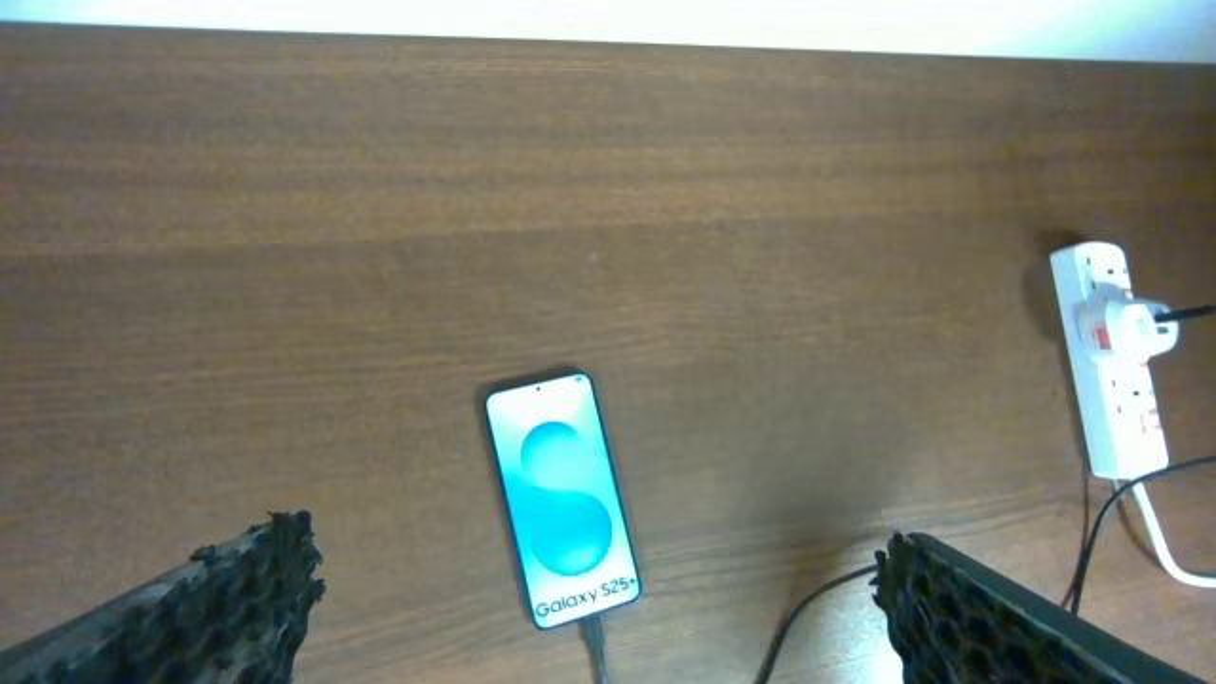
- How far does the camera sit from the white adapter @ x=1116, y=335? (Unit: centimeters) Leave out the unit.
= 49.8
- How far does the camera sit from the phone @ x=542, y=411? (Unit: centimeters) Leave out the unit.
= 41.4
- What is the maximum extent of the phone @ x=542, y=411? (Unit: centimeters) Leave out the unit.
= 15.9
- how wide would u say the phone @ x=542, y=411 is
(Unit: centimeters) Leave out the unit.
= 7.3
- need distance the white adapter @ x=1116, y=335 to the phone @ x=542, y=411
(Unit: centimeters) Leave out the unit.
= 46.9
